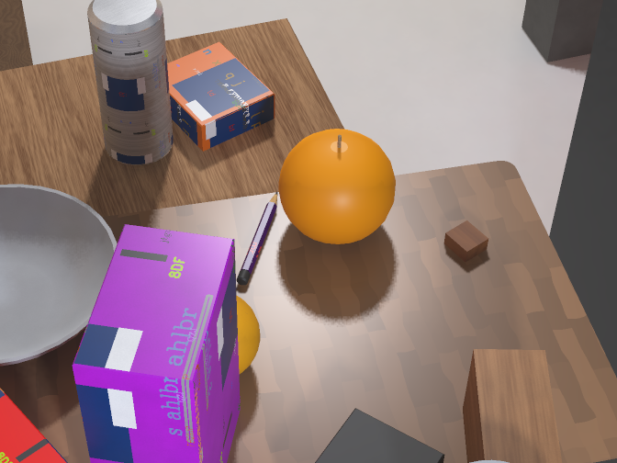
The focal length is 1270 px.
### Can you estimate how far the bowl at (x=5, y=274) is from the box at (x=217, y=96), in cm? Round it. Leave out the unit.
22

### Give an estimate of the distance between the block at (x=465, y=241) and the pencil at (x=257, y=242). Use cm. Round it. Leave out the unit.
15

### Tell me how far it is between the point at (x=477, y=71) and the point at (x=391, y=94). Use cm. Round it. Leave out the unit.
17

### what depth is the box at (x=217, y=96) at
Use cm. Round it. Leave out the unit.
100

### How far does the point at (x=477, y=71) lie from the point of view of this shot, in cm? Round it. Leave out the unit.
226

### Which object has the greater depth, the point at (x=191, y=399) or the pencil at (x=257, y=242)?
pencil at (x=257, y=242)

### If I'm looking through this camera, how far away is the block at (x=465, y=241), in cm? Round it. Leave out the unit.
91

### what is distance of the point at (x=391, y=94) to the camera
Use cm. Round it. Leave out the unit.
221

